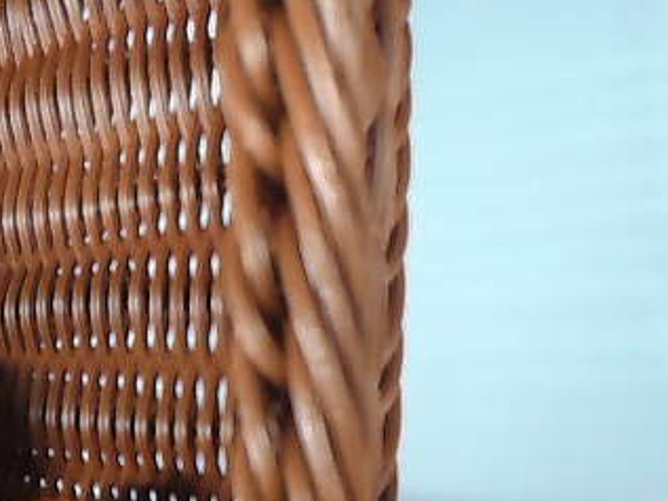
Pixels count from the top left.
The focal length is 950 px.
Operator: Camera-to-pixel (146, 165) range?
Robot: 7.5 in
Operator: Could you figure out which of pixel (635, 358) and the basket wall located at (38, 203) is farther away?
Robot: Pixel (635, 358)
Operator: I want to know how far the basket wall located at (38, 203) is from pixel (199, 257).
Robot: 1.8 in
